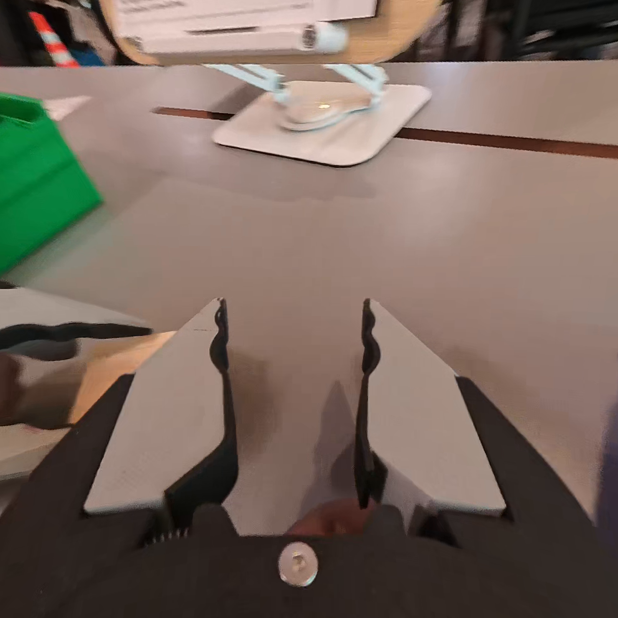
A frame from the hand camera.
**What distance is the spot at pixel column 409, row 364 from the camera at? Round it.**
About 0.10 metres

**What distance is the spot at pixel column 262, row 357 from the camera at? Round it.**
About 0.22 metres

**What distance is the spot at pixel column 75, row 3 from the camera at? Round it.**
About 3.47 metres

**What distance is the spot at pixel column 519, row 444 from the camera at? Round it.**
About 0.07 metres

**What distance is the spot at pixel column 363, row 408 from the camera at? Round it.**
About 0.08 metres

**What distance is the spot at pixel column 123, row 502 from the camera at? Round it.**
About 0.06 metres

